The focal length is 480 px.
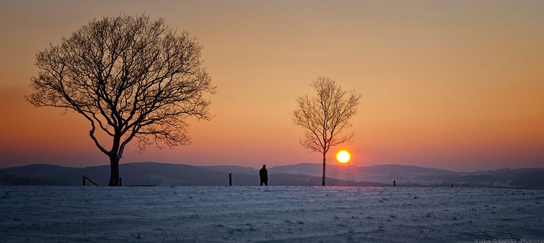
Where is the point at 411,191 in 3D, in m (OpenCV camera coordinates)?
(9.74, 4.90, 33.31)

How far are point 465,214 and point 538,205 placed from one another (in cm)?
676

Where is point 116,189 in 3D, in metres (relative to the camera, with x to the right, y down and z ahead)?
(-8.65, 3.79, 26.71)

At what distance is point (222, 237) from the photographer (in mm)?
12802

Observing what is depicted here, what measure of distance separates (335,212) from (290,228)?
13.7ft

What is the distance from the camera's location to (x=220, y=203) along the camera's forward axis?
64.8 ft

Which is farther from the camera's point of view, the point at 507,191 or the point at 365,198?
the point at 507,191

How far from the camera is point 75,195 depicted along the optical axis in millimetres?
21488

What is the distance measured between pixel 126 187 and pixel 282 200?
1322cm

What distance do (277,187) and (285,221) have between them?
19134 millimetres

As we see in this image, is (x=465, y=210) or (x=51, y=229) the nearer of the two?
(x=51, y=229)

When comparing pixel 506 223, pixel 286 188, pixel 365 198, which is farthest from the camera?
pixel 286 188

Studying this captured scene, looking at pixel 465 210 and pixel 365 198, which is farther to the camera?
pixel 365 198

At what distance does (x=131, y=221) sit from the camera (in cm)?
1453

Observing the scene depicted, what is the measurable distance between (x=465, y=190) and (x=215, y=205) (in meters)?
25.1

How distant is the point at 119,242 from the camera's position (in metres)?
11.8

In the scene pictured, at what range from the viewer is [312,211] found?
59.9ft

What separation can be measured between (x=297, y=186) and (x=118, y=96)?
16728 millimetres

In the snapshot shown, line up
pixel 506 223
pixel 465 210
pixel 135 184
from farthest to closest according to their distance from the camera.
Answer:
pixel 135 184 > pixel 465 210 > pixel 506 223

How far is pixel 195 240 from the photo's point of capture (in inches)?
486

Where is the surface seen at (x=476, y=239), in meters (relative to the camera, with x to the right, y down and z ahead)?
(6.05, 3.51, 14.12)

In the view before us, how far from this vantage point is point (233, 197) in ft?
74.6

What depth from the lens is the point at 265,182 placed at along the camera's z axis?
4267cm
